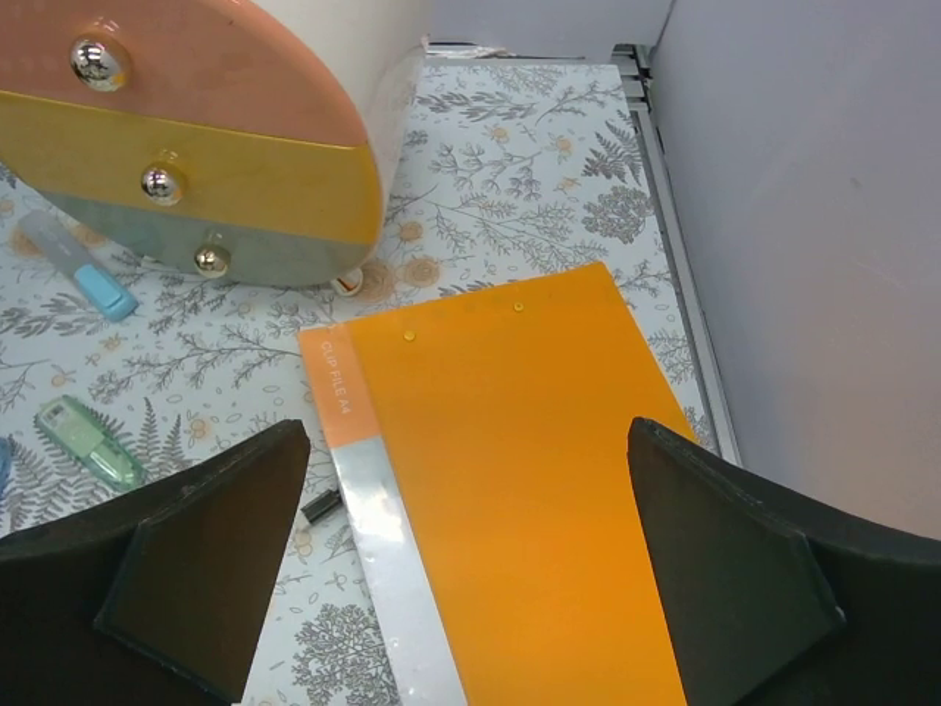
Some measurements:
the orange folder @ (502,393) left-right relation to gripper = right
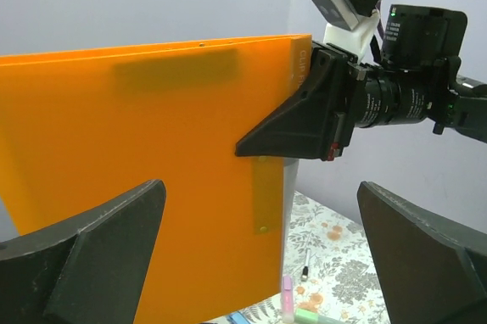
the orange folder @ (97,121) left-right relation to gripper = left
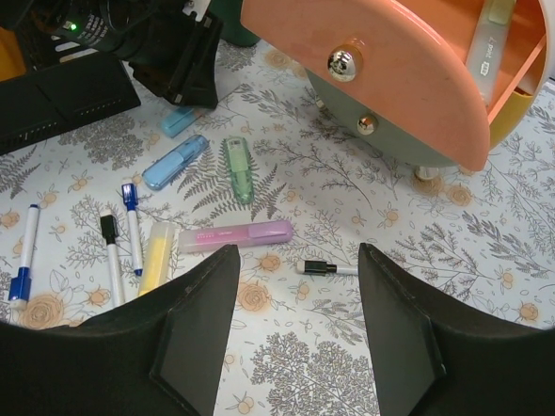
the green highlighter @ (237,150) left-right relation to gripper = left
